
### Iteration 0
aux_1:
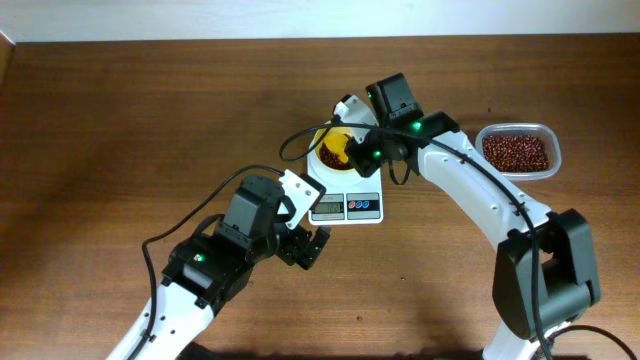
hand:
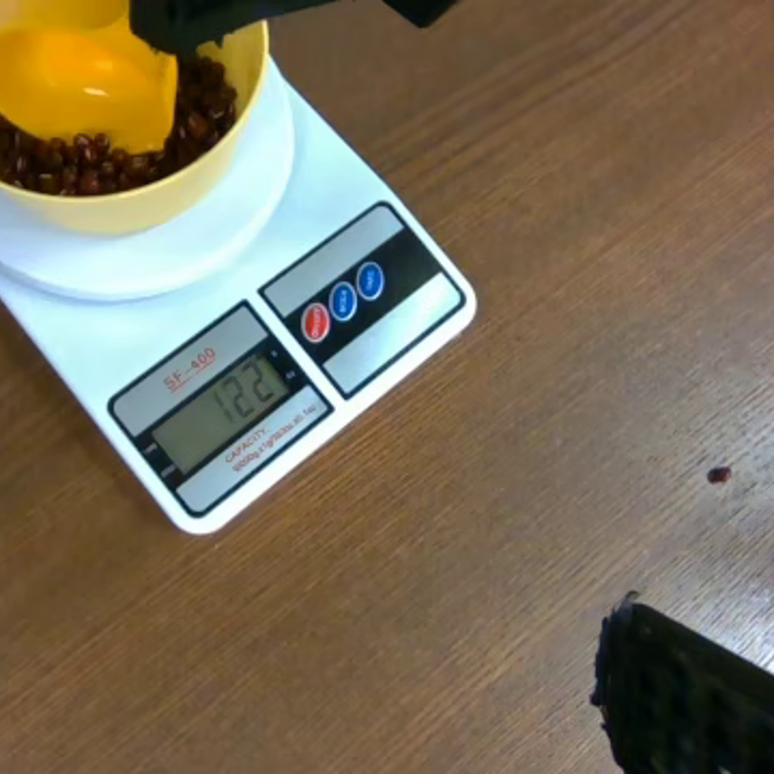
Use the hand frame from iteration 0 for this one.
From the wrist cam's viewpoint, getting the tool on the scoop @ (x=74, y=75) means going up.

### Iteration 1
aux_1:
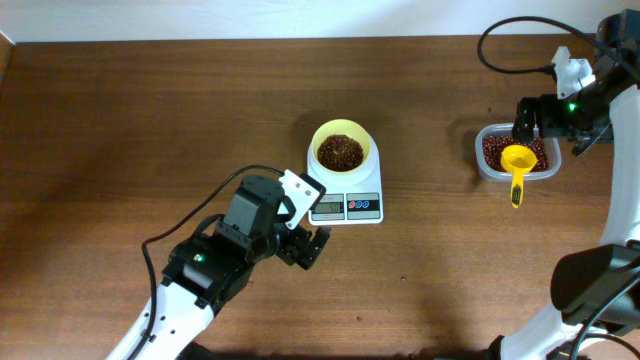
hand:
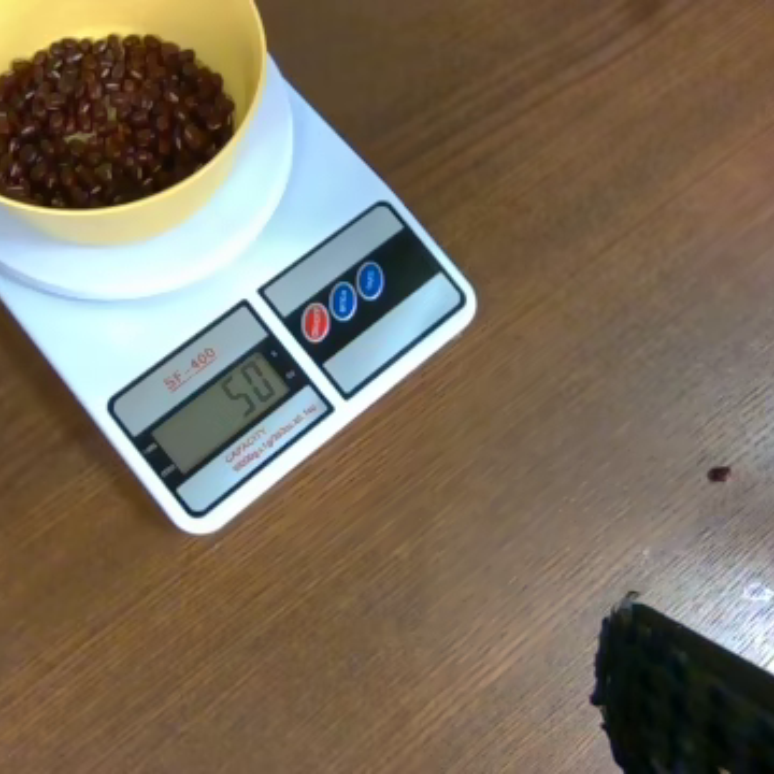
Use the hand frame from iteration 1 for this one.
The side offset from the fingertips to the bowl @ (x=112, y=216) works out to 2.1 inches left.
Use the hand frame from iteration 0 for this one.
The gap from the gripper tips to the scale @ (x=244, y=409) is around 6.9 inches.
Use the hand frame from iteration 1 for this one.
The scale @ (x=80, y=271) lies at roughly 10.3 inches from the camera.
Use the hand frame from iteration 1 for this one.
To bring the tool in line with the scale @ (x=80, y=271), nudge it left.
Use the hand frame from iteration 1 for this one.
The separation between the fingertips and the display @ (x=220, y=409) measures 6.9 inches.
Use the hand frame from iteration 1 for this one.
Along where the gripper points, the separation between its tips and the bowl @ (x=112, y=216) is 5.9 inches.
